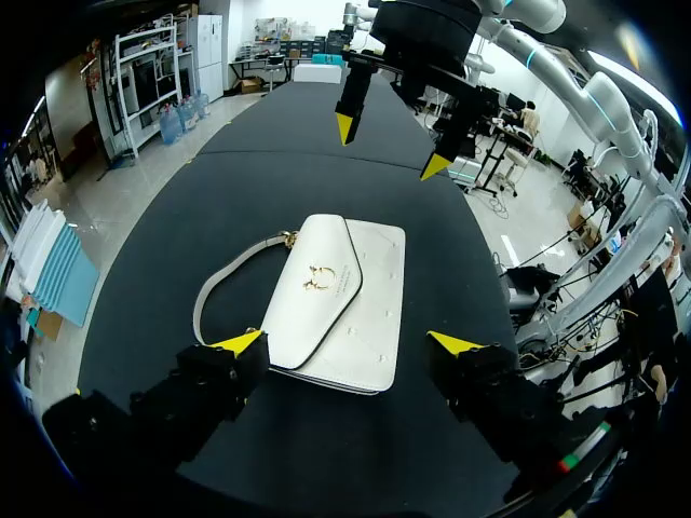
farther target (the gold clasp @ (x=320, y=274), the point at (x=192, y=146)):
the point at (x=192, y=146)
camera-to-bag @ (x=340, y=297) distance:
0.216 m
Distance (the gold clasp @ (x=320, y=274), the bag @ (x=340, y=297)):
0.034 m
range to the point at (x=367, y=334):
0.201 m
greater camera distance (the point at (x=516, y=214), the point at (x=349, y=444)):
the point at (x=516, y=214)
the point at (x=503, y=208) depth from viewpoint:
1.973 m
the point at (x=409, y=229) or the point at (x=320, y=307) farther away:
the point at (x=409, y=229)
